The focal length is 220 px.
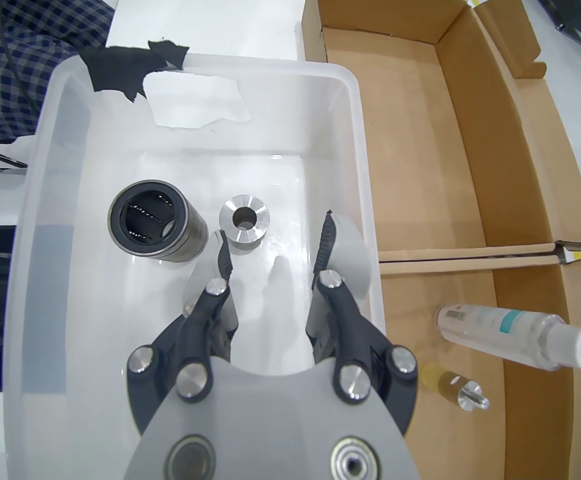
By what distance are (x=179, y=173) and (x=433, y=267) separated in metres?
0.24

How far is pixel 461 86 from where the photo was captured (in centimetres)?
26.1

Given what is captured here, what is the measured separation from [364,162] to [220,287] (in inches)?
4.41

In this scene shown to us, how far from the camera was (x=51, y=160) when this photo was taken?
114 mm

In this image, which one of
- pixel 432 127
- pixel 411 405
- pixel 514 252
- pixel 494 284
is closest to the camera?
pixel 411 405

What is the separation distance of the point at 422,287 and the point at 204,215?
23.7 cm

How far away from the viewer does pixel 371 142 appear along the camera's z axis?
24.7 cm

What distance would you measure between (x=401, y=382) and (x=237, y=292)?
16.4 centimetres

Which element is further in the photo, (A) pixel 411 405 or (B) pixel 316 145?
(B) pixel 316 145

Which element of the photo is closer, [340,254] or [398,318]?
[340,254]

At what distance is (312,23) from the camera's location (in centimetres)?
21.8

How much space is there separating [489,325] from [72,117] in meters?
0.34

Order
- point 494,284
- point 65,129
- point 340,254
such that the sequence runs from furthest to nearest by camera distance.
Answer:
point 494,284 → point 65,129 → point 340,254

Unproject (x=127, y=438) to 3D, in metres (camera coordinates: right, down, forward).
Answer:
(-0.130, 0.175, 0.169)

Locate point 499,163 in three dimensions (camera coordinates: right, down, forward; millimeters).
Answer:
(246, -77, 224)

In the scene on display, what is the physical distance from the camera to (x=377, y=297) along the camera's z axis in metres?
0.12

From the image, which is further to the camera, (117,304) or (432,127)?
(432,127)

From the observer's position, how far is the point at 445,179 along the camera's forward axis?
0.823ft

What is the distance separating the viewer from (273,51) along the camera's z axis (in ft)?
0.86

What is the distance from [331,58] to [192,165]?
0.22 m

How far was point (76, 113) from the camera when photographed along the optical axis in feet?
0.44

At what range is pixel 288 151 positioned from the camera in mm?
230

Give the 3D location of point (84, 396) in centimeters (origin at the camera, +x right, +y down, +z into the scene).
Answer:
(-16.8, 13.9, 17.0)
